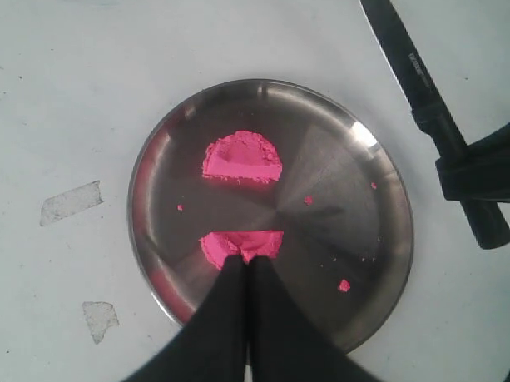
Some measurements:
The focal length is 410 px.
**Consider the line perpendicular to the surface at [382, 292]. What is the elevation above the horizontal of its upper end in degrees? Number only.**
66

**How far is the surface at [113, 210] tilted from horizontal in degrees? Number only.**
0

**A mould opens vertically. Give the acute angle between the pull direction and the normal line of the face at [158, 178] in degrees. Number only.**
19

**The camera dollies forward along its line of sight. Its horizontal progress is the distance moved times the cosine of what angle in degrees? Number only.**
66

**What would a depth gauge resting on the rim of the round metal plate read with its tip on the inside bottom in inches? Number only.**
0.6

